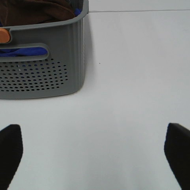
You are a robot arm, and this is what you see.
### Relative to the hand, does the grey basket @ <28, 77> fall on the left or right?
Left

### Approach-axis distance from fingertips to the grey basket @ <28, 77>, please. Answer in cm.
26.8 centimeters

